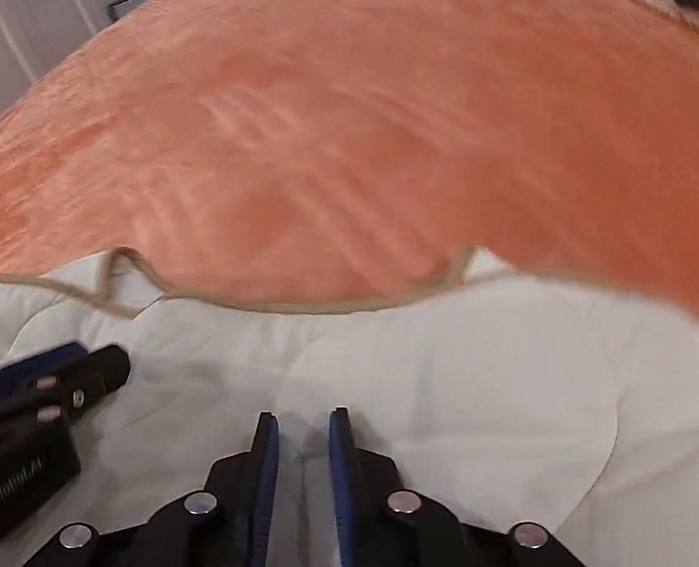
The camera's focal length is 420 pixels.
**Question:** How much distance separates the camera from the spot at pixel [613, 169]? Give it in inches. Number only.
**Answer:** 8.6

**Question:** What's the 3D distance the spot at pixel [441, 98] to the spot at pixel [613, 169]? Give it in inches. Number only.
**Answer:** 5.1

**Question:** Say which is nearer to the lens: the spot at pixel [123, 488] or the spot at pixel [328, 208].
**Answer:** spot at pixel [123, 488]

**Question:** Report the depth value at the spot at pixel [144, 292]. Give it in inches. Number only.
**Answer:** 7.2

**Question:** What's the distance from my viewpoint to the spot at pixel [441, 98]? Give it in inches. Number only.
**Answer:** 10.9

